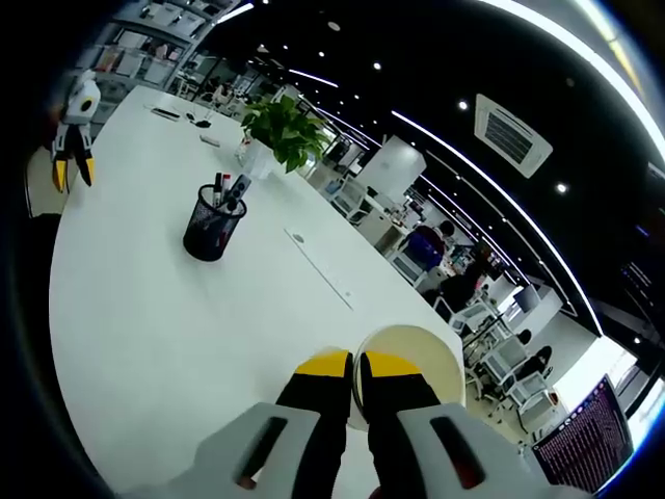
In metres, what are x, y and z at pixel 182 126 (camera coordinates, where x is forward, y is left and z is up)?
(0.627, 0.741, 0.567)

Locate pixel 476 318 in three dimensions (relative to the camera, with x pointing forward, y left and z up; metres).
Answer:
(2.272, -1.531, -0.776)

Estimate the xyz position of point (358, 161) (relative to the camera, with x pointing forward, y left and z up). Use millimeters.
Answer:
(5153, -223, 2325)

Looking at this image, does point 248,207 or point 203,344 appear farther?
point 248,207

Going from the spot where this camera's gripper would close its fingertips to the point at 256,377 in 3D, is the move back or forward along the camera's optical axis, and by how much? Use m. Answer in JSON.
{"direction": "forward", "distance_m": 0.096}

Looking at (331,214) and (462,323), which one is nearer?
(331,214)

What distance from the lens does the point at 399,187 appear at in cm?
493.7

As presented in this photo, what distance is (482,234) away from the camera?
519.1 centimetres

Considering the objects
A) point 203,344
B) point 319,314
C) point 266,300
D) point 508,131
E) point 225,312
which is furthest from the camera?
point 508,131

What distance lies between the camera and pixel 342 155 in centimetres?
496.7

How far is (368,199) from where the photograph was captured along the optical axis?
344.4cm

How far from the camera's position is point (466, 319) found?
2.294m

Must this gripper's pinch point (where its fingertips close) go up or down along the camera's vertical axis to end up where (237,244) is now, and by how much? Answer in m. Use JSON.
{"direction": "up", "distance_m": 0.075}

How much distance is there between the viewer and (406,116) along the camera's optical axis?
3.698 metres

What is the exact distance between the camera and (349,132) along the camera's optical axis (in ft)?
16.570

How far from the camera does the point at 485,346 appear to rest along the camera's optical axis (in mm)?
2941

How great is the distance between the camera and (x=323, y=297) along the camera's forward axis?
1.559 ft

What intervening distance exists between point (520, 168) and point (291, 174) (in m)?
2.636

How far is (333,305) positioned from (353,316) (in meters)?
0.060

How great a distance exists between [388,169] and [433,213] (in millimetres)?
1518

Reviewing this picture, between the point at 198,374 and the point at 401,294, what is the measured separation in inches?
30.12

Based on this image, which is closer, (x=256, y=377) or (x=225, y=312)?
(x=256, y=377)

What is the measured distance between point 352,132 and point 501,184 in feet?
12.371

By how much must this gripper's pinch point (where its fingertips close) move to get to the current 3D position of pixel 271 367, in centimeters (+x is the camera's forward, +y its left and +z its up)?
(12.4, 11.6, -9.5)

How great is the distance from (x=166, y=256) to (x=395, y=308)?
644 millimetres

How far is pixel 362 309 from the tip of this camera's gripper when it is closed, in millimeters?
430

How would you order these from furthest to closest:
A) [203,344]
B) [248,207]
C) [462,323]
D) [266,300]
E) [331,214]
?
[462,323]
[331,214]
[248,207]
[266,300]
[203,344]
